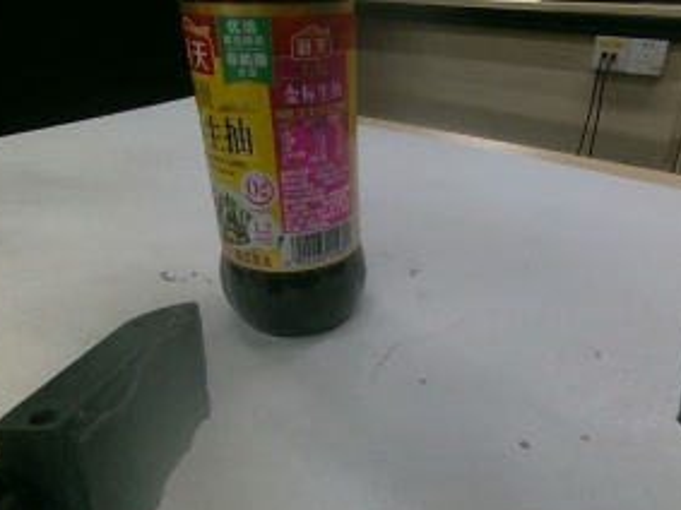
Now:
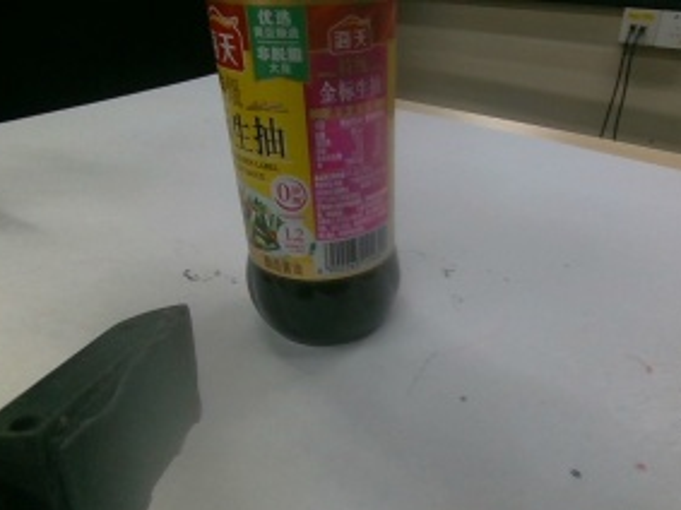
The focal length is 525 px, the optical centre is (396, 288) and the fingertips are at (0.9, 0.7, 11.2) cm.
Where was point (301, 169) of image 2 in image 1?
[269, 166]
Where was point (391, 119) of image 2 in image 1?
[352, 121]
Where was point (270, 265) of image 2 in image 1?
[241, 258]
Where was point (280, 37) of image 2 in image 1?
[247, 44]
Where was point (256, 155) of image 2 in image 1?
[226, 153]
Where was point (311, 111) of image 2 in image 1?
[277, 112]
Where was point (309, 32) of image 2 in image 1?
[273, 40]
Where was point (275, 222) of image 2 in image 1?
[245, 217]
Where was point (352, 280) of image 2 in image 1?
[319, 274]
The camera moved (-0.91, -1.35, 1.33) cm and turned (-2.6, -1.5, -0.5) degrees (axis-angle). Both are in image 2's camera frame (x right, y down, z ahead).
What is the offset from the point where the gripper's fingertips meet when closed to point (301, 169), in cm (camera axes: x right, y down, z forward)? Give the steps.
Same point in image 1: (269, 166)
Lens distortion: small
Without the rotation = (269, 166) rotated by (2.6, 1.5, 0.5) degrees = (283, 140)
Parallax in y = 140 - 169 = -29 px
Pixels from centre = 140 - 288 = -148 px
Depth = (focal length × move down - pixels from centre × move ahead) / parallax = (525 × (-1.35) - (-148) × 1.33) / (-29) = (-708.75 - (-196.84)) / (-29) = -511.91 / (-29) = 17.7 cm
Right of the camera = (x - centre x) × depth / focal length = (301 - 396) × 17.7 / 525 = -3.2 cm
Down from the camera = (y - centre y) × depth / focal length = (169 - 288) × 17.7 / 525 = -4.0 cm
Offset = (right, down, depth) - fingertips = (-3.2, -4.0, 17.7) - (0.9, 0.7, 11.2) = (-4.1, -4.7, 6.5) cm
Between the fingers? no
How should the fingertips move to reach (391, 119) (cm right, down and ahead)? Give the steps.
Same point in image 1: (352, 121)
Lens distortion: small
Without the rotation = (352, 121) rotated by (2.6, 1.5, 0.5) degrees = (367, 94)
Parallax in y = 94 - 119 = -25 px
Pixels from centre = 94 - 288 = -194 px
Depth = (focal length × move down - pixels from centre × move ahead) / parallax = (525 × (-1.35) - (-194) × 1.33) / (-25) = (-708.75 - (-258.02)) / (-25) = -450.73 / (-25) = 18.0 cm
Right of the camera = (x - centre x) × depth / focal length = (391 - 396) × 18.0 / 525 = -0.2 cm
Down from the camera = (y - centre y) × depth / focal length = (119 - 288) × 18.0 / 525 = -5.8 cm
Offset = (right, down, depth) - fingertips = (-0.2, -5.8, 18.0) - (0.9, 0.7, 11.2) = (-1.1, -6.5, 6.8) cm
Between the fingers? no
